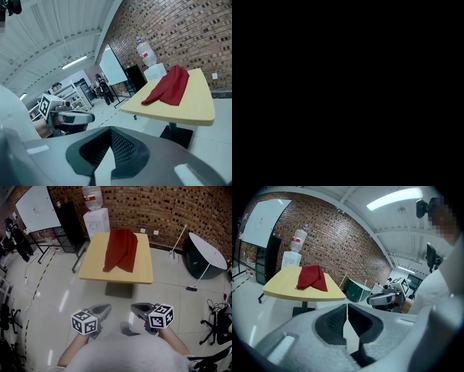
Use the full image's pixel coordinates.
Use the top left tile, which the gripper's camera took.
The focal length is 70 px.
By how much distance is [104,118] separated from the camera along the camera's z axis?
221.2cm

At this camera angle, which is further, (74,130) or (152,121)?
(152,121)

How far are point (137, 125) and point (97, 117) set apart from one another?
173.0cm

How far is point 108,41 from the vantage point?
2.024m

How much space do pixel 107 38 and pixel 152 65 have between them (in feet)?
5.930

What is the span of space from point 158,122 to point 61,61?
396.1cm

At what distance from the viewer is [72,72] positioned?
3320 millimetres

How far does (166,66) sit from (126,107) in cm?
126.8

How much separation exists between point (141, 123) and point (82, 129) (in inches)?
51.51

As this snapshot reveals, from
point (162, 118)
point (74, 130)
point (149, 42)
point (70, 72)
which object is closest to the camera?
point (74, 130)

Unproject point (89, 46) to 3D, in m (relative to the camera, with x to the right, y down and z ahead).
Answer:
(-1.209, -2.173, 2.748)

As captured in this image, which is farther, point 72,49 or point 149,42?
point 72,49

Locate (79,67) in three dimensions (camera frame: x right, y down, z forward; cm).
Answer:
(-206.7, -142.8, 345.8)

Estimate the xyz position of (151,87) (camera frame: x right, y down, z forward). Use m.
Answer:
(0.356, -0.055, 0.666)

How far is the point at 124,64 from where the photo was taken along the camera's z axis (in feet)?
6.962

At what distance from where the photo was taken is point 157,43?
1.051 metres

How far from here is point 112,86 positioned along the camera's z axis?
2809 mm

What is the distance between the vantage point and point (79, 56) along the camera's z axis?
3.022m

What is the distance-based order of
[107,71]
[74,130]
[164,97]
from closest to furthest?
[74,130]
[164,97]
[107,71]

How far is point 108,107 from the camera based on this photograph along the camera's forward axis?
2969 mm

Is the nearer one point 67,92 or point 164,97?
point 164,97

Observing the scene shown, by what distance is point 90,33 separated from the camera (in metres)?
1.842

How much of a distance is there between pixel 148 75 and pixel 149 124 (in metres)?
0.888
